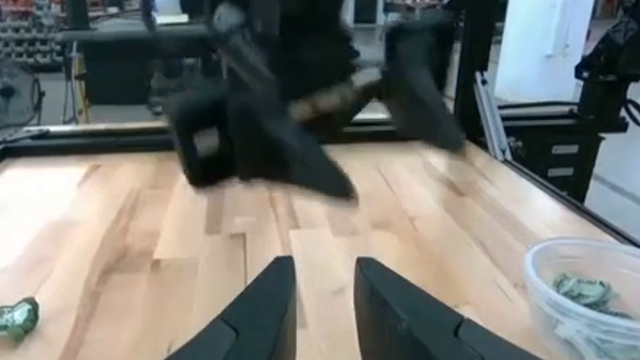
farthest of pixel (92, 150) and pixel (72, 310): Pixel (92, 150)
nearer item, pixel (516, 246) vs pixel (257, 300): Pixel (257, 300)
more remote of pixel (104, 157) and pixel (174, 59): Pixel (174, 59)
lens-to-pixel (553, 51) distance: 135.4 in
